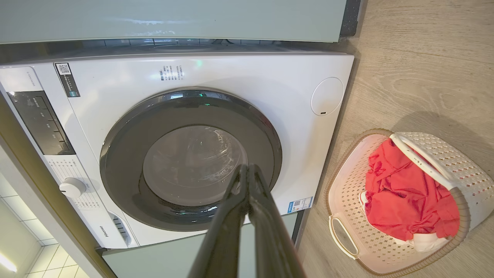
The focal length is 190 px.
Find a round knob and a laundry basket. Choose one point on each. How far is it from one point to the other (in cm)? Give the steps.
Round knob: pixel (72, 186), depth: about 46.1 cm
Laundry basket: pixel (391, 260), depth: about 39.5 cm
Offset in the image plane: about 76.2 cm
Depth offset = 46.1 - 39.5 = 6.6 cm
Total distance = sqrt(offset in the image plane^2 + depth offset^2) = sqrt(76.2^2 + 6.6^2) = 76.5 cm
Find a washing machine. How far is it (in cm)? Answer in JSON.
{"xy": [144, 118], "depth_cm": 40.8}
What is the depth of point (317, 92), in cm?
53.6
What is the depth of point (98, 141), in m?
0.439
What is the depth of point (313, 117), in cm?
57.4
